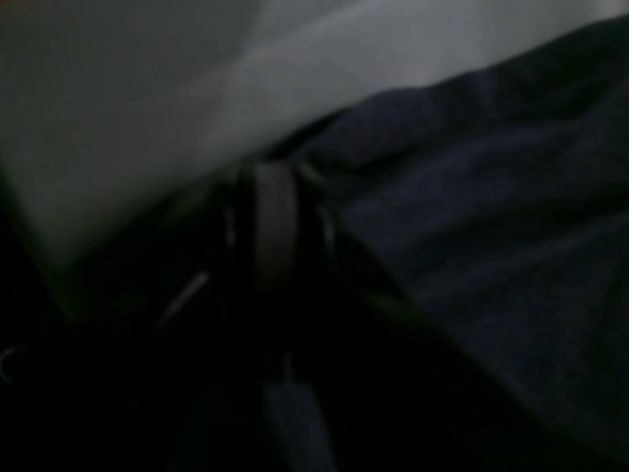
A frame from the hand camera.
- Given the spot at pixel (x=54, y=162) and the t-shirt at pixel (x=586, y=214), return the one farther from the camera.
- Of the spot at pixel (x=54, y=162) and the t-shirt at pixel (x=586, y=214), the more distant from the viewpoint is the t-shirt at pixel (x=586, y=214).
